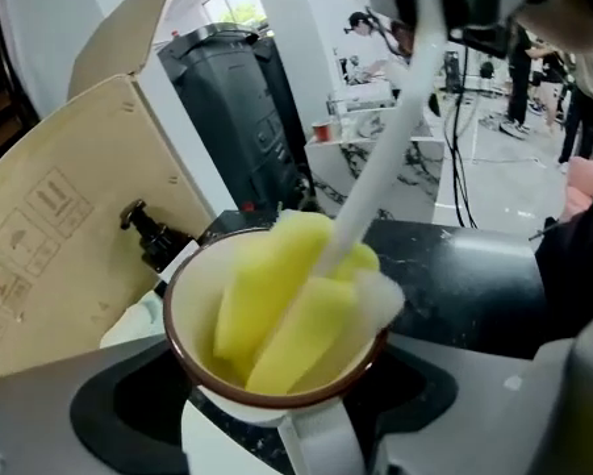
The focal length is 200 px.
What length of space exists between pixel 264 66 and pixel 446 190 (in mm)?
1681

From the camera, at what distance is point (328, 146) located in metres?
0.633

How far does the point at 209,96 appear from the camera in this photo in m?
0.574

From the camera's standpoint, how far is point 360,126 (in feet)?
2.930

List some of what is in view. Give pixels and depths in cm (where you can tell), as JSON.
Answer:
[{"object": "brush", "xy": [285, 301]}, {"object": "round white enamel cup", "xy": [197, 308], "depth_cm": 6.6}]

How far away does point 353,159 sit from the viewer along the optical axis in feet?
2.077

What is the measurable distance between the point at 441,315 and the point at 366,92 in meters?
1.690

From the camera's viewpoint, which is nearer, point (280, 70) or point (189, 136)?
point (189, 136)

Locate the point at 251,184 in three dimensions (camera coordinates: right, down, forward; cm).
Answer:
(-18.8, -22.7, 81.6)

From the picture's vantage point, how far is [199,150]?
1.703 feet

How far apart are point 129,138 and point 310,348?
29.1 centimetres

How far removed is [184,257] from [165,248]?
0.093ft

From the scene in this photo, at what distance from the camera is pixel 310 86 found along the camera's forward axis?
0.902 meters

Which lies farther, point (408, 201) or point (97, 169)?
point (408, 201)

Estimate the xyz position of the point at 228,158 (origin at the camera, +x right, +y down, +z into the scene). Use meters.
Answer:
(-0.269, -0.320, 0.731)

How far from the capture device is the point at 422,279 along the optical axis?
189 mm

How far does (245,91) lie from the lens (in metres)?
0.687

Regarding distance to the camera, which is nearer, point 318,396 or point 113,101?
point 318,396
